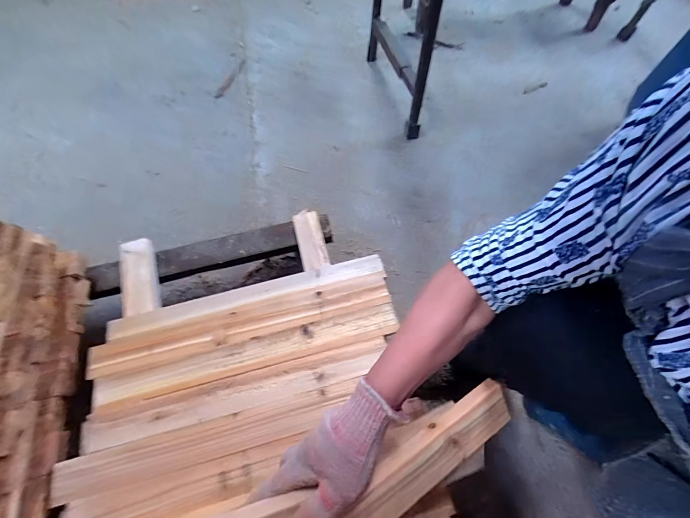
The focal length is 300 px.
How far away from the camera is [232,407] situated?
455 mm

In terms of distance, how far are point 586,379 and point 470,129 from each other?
901 millimetres

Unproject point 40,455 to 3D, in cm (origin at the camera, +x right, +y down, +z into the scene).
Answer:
(-43.2, 27.8, 42.5)

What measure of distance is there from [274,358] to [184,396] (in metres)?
0.143

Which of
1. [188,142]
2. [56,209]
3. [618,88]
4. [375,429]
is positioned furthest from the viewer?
[618,88]

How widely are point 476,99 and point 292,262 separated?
898 mm

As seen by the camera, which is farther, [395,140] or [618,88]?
[618,88]

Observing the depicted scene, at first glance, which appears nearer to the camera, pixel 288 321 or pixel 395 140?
pixel 288 321

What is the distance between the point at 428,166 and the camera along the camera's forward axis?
0.911m

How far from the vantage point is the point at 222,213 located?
82.3 cm

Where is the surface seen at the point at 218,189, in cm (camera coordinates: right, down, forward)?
(-36.2, -20.0, 85.8)

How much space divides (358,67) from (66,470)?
1177mm

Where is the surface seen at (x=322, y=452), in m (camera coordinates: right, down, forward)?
(-0.021, 0.185, 0.287)

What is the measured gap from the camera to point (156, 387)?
1.516 ft

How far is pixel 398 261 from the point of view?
0.761 metres

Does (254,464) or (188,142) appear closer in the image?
(254,464)

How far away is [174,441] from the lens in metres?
0.435

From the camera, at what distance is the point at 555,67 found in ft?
3.580

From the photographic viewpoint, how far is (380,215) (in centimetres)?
82.1

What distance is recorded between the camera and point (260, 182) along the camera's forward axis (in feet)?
2.871

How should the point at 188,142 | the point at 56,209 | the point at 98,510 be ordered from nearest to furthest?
the point at 98,510 < the point at 56,209 < the point at 188,142

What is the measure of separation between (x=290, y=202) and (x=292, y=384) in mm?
519

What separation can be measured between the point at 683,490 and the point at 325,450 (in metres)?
0.351
